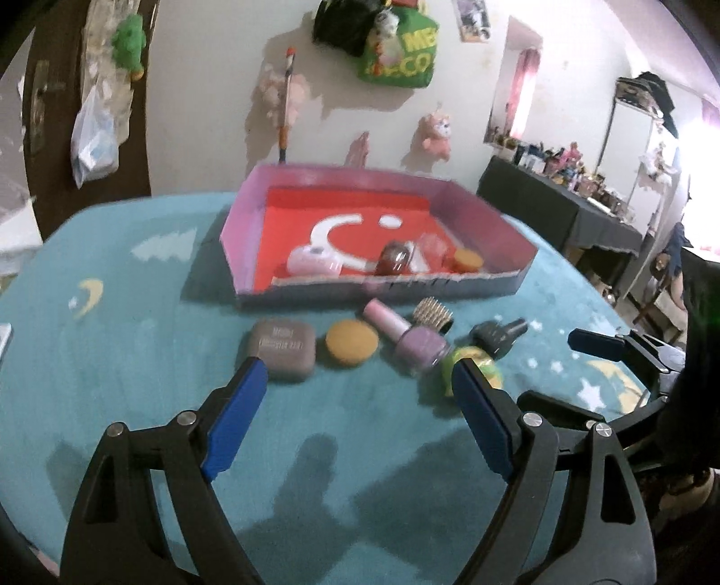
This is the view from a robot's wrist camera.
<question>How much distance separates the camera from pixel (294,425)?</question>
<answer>Somewhere near 155 millimeters.</answer>
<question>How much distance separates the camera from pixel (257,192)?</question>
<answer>Somewhere near 362 millimeters.</answer>
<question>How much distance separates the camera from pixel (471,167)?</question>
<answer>Somewhere near 1397 millimeters.</answer>
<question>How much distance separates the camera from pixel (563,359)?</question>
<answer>Somewhere near 227 millimeters.</answer>
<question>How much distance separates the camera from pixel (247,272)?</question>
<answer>Somewhere near 256 millimeters.</answer>
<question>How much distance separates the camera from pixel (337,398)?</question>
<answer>Somewhere near 176 millimeters.</answer>
